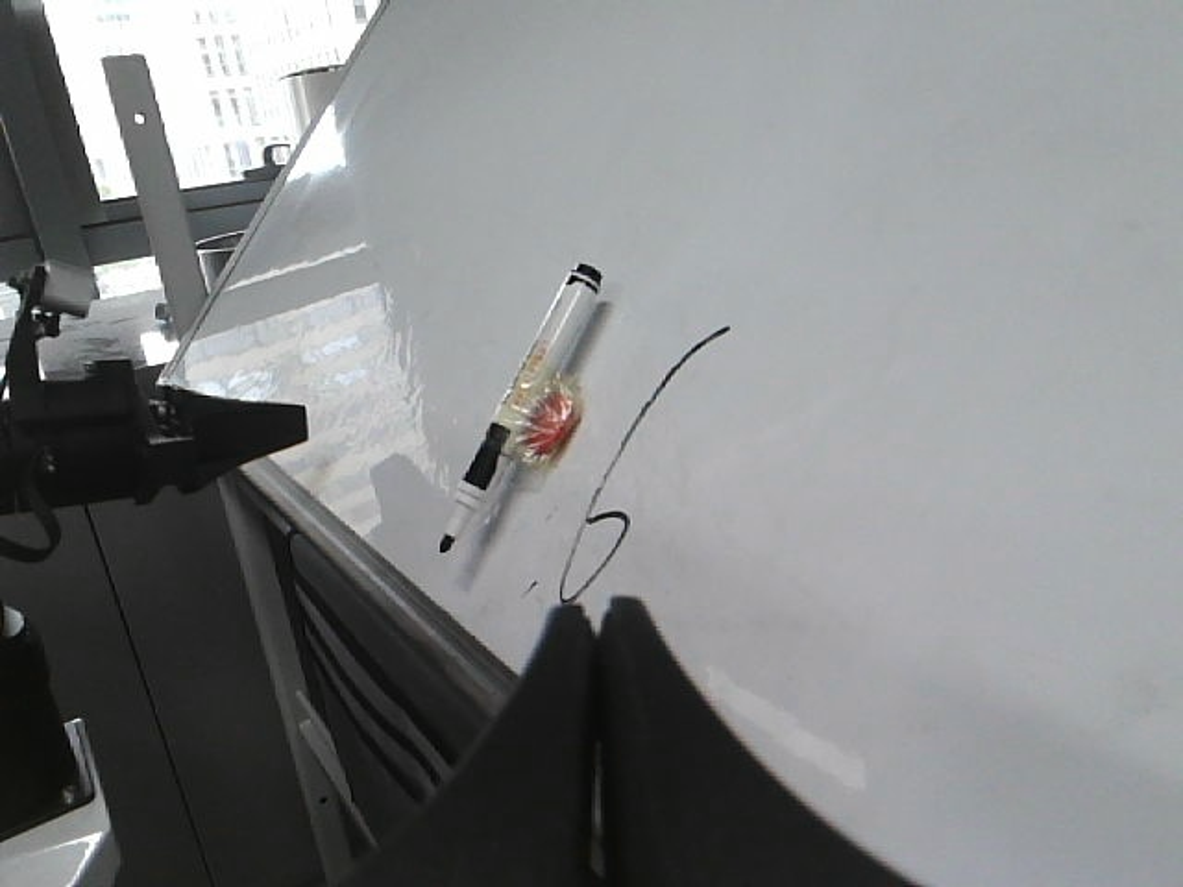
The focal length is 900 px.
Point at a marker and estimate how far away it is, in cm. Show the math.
Position in the image: (564, 324)
Edge pixels: (445, 551), (594, 268)
Span in the image = sqrt((594 - 445)**2 + (551 - 268)**2) = 320 px
Real span ~ 13.8 cm
Depth = focal length * real span / span in the image = 900 * 13.8 / 320 = 38.8 cm
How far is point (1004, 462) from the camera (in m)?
0.24
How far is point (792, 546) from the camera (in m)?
0.28
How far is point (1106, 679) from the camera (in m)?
0.21
